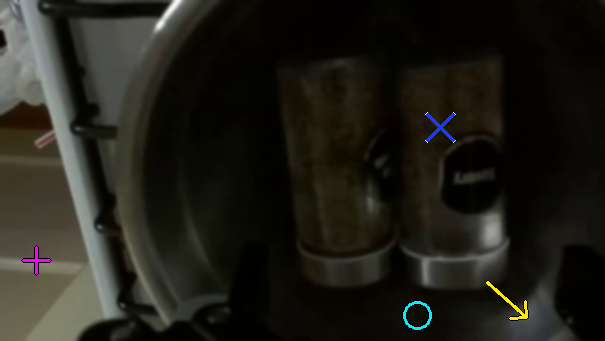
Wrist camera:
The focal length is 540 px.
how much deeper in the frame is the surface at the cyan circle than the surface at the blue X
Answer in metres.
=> 0.030 m
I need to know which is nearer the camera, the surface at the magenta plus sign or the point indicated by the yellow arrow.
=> The point indicated by the yellow arrow
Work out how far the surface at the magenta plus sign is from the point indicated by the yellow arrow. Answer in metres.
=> 0.912 m
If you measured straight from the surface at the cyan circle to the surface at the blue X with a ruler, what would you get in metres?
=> 0.073 m
